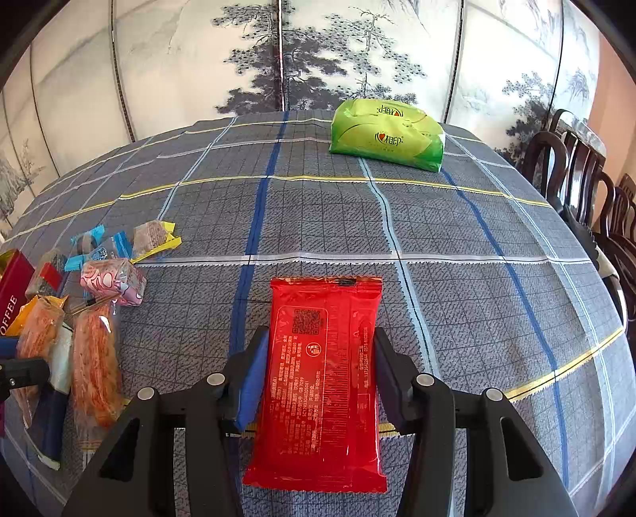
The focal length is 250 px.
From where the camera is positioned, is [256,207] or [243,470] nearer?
[243,470]

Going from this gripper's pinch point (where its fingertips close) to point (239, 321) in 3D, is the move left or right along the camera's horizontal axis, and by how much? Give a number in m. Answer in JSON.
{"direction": "left", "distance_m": 0.046}

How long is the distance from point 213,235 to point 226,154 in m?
0.165

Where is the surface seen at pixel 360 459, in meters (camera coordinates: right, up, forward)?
(0.017, -0.077, 0.076)

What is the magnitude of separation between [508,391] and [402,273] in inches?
4.23

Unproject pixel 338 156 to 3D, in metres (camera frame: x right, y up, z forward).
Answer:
(0.024, 0.135, 0.268)

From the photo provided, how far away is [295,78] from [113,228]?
528mm

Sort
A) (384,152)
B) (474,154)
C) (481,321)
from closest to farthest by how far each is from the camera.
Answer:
(481,321) < (384,152) < (474,154)

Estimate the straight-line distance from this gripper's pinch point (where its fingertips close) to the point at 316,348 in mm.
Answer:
23

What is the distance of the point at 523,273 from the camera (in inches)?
6.21

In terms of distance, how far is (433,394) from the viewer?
0.217 ft

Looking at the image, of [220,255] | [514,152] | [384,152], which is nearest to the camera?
[220,255]

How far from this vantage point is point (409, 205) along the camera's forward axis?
206mm

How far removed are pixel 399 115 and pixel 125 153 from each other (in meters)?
0.522

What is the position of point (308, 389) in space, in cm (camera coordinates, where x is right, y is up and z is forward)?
(-0.5, -5.1, 9.6)

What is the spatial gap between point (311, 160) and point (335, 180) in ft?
0.172

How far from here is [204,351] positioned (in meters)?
0.120

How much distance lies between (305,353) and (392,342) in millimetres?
51

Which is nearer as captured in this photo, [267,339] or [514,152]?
[267,339]

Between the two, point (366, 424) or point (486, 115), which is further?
point (486, 115)

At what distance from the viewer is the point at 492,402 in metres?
0.057

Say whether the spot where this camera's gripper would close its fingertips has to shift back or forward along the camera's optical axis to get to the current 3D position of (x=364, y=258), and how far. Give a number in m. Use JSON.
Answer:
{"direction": "forward", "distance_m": 0.035}

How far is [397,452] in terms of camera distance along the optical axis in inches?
3.45

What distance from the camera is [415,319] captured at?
0.135 m

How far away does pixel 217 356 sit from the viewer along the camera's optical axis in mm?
119

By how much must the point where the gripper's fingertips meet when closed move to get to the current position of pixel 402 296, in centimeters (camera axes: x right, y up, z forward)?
(5.1, 2.0, 1.6)

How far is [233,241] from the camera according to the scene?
0.571 ft
